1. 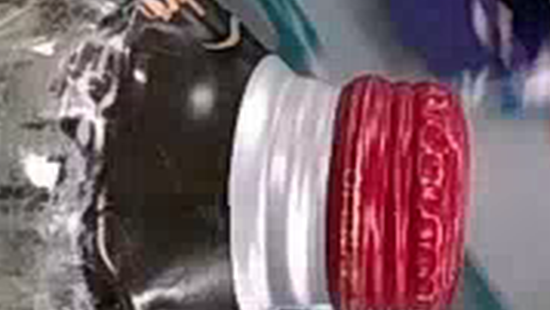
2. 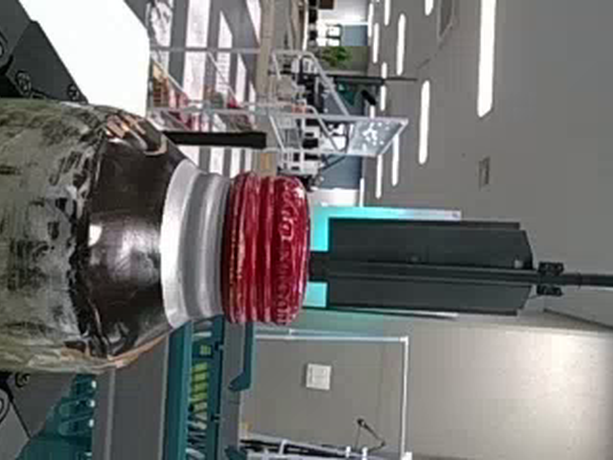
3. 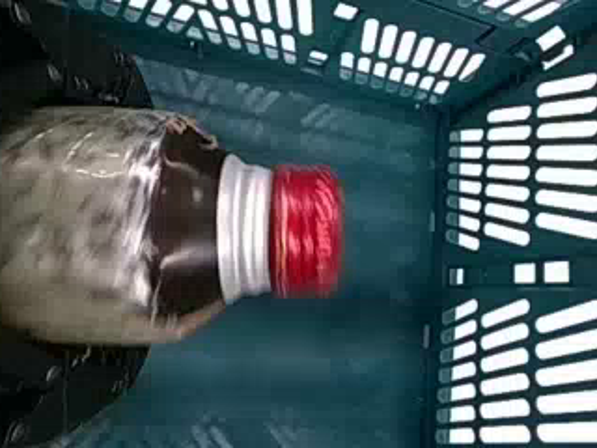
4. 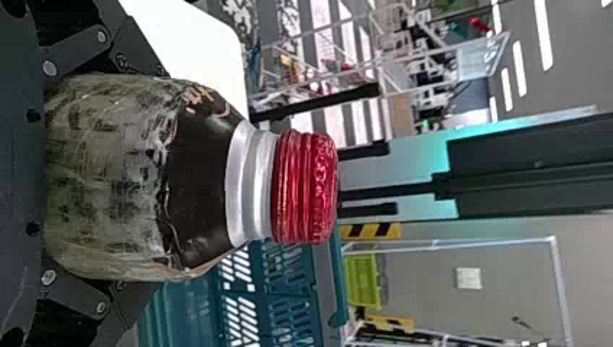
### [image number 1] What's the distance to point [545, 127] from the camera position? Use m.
2.58

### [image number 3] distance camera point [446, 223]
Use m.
0.32

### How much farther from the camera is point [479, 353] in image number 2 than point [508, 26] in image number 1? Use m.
0.48

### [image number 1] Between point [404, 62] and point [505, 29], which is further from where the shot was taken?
point [404, 62]

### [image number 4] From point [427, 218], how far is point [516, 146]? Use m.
0.92

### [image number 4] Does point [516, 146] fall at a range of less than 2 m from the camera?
Yes.

